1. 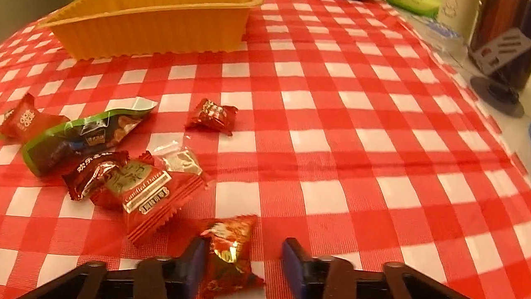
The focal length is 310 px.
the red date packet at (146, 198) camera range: 15.9 cm.
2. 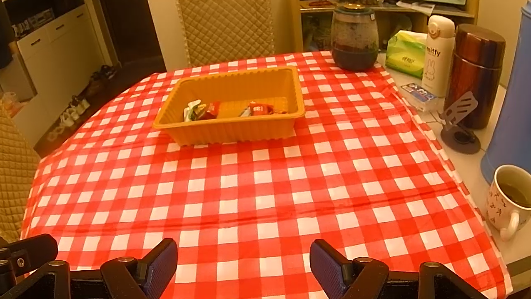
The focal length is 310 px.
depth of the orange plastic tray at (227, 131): 55.7 cm.
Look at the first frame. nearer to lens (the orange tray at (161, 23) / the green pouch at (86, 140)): The green pouch.
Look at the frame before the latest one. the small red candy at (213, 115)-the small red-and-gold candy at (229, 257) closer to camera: The small red-and-gold candy.
